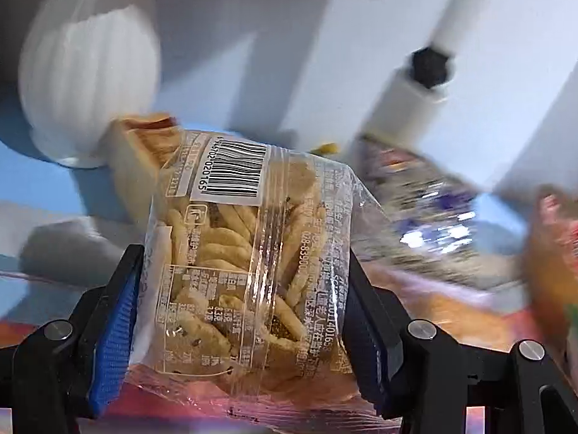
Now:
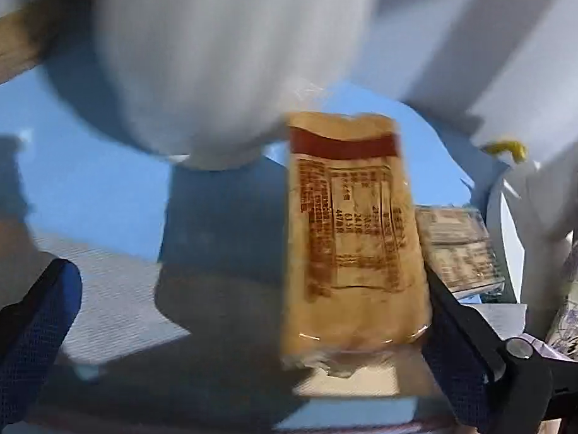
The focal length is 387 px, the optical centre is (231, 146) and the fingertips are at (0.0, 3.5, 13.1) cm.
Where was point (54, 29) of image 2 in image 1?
out of view
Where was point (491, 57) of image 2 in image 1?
[285, 81]
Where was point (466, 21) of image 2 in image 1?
[255, 58]
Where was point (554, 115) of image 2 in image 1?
[350, 115]
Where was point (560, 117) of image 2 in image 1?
[355, 114]
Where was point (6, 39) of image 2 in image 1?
out of view
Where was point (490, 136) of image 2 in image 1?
[310, 144]
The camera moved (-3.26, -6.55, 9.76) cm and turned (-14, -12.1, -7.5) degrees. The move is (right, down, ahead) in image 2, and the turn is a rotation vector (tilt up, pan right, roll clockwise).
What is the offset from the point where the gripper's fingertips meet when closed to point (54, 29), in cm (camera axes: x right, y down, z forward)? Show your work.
Same point in image 1: out of view, so can't triangulate
Depth by eye ≈ 17.2 cm
Right of the camera ≈ -8.8 cm
Down from the camera ≈ -5.8 cm
From the fingertips = (right, down, depth) − fingertips = (-8.8, -5.8, 17.2) − (0.0, 3.5, 13.1) = (-8.8, -9.3, 4.1) cm
Is that point where the fingertips would close? no
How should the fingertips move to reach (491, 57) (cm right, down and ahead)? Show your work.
Same point in image 1: (285, 81)
Lens distortion: too large to triangulate
Depth by eye ≈ 18.7 cm
Right of the camera ≈ 15.5 cm
Down from the camera ≈ -5.3 cm
From the fingertips = (right, down, depth) − fingertips = (15.5, -5.3, 18.7) − (0.0, 3.5, 13.1) = (15.5, -8.8, 5.6) cm
Is that point where the fingertips would close? no
